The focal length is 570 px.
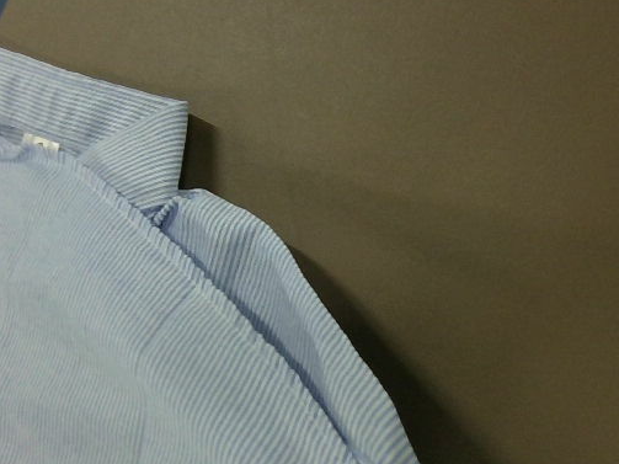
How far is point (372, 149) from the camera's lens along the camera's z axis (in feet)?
0.766

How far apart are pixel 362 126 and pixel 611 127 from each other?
0.094 metres

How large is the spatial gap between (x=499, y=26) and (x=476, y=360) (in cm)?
12.9

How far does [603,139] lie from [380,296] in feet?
0.331

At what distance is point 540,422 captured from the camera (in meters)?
0.201

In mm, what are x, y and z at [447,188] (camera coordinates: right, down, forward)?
(54, -17, 221)

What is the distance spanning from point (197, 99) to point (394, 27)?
95mm

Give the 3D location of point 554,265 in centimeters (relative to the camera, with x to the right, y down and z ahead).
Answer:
(9.0, 1.2, 20.5)

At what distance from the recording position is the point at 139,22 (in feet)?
0.928

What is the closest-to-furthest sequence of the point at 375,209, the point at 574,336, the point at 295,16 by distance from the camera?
1. the point at 574,336
2. the point at 375,209
3. the point at 295,16

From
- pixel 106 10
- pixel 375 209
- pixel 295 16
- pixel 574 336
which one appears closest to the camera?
pixel 574 336

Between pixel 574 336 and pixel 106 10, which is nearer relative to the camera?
pixel 574 336

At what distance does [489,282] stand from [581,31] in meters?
0.100

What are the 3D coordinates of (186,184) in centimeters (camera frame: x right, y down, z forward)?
(-5.6, -2.2, 26.1)

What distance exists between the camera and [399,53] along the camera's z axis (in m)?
0.234

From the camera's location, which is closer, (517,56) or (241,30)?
(517,56)

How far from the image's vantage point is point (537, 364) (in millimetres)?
203

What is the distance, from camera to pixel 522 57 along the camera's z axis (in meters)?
0.216

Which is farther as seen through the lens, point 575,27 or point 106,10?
point 106,10

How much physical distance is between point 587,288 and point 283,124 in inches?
5.47

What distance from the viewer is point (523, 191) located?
21.1 centimetres

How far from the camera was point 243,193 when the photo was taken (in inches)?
9.92

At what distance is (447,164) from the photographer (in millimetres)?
222
